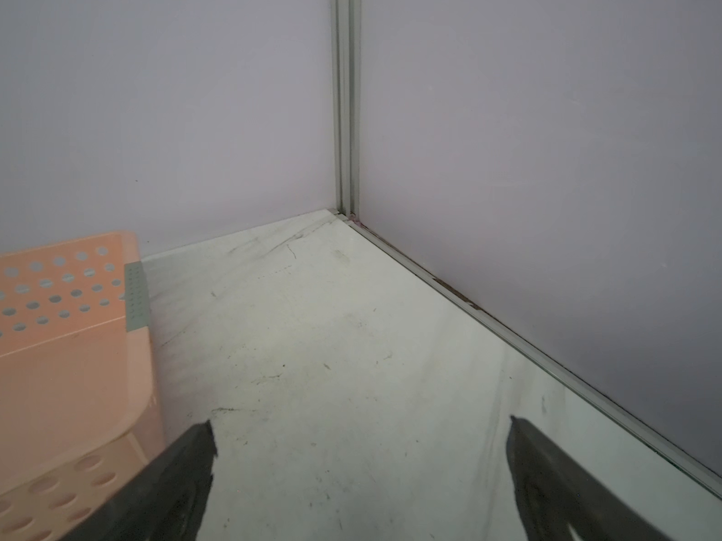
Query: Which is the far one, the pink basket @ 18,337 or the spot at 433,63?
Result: the spot at 433,63
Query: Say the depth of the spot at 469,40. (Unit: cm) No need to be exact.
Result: 30 cm
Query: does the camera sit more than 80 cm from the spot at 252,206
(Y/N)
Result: N
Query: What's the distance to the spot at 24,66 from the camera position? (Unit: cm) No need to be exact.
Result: 28 cm
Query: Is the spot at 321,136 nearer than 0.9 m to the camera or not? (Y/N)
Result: Y
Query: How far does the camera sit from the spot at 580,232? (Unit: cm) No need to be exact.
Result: 28 cm
